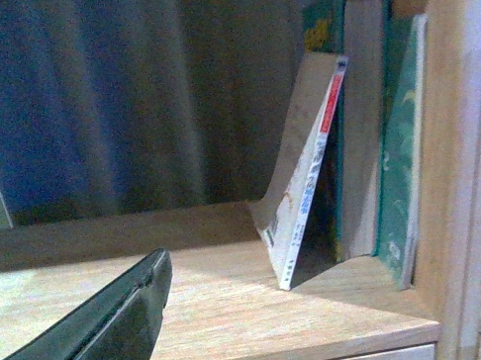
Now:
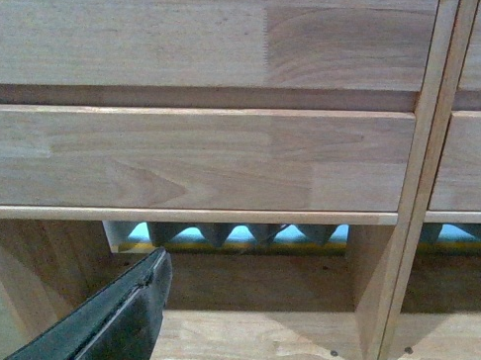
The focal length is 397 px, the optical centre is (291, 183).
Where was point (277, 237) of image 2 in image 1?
out of view
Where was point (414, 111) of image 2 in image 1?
out of view
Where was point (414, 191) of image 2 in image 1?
out of view
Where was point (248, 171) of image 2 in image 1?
out of view
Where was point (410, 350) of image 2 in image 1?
out of view
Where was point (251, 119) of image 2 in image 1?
out of view
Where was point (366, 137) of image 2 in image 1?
out of view
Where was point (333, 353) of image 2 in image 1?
out of view
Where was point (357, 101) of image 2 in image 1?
out of view
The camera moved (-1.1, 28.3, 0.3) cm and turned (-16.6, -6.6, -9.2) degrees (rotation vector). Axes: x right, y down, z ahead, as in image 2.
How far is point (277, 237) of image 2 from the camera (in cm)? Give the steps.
Same point in image 1: out of view, so can't triangulate
Estimated depth ≈ 100.1 cm
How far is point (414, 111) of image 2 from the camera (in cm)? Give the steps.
Same point in image 1: out of view, so can't triangulate
Estimated depth ≈ 43.4 cm
